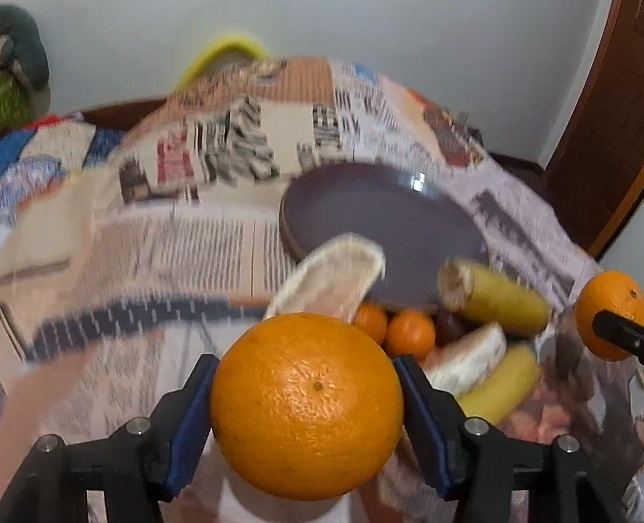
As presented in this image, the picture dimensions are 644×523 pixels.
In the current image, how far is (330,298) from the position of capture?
0.646 feet

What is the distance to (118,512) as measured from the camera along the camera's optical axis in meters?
0.041

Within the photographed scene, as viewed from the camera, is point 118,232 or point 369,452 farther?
point 118,232

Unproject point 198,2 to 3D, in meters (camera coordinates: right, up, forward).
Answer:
(-0.493, 1.076, 1.000)

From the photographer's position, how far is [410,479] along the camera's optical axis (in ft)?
0.489

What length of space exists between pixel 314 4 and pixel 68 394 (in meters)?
1.545

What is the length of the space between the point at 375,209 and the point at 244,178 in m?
0.139

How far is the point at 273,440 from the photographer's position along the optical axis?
0.254ft

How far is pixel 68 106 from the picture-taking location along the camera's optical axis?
111.1cm

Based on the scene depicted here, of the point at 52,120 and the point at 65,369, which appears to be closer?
the point at 65,369

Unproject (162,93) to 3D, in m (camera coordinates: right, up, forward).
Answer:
(-0.713, 0.774, 1.252)

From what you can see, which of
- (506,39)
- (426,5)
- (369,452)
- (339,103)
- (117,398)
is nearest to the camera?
(369,452)

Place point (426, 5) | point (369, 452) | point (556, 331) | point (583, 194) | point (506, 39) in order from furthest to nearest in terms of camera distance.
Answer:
1. point (583, 194)
2. point (506, 39)
3. point (426, 5)
4. point (556, 331)
5. point (369, 452)

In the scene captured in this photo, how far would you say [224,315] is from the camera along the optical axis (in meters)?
0.206

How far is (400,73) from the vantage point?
1450mm

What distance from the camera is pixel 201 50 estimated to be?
116.5cm

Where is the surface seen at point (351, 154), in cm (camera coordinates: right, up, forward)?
(4.3, 15.5, 46.5)

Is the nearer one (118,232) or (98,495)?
(98,495)

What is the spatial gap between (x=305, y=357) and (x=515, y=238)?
13.51 inches

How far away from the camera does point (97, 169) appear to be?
0.973 feet

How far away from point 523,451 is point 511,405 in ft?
0.437

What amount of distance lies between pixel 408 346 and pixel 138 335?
6.70 inches

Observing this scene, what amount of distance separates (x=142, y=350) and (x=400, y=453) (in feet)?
0.531
